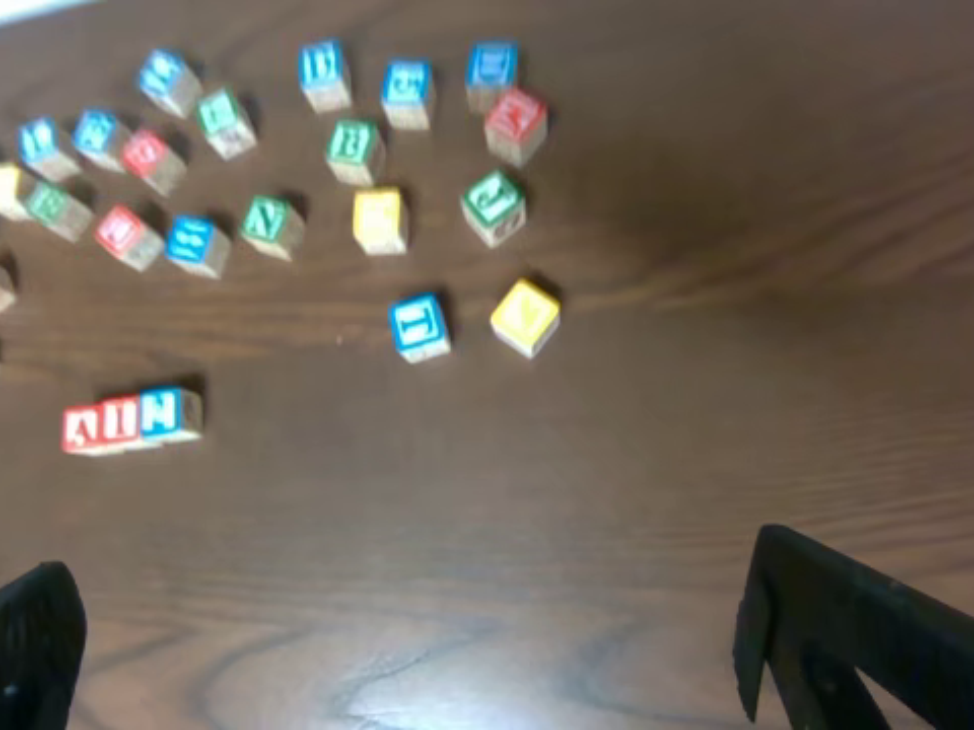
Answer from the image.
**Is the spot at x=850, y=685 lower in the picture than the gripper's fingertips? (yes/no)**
yes

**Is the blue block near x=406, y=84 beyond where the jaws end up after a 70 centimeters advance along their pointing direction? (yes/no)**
no

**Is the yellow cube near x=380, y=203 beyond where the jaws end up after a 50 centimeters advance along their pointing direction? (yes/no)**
no

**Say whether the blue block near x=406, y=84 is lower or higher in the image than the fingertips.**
higher

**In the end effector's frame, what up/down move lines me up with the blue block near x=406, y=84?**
0.058 meters up

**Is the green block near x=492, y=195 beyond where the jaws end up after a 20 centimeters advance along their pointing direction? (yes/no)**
yes

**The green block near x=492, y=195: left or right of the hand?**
right

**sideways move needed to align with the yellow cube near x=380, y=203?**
0.011 meters to the left

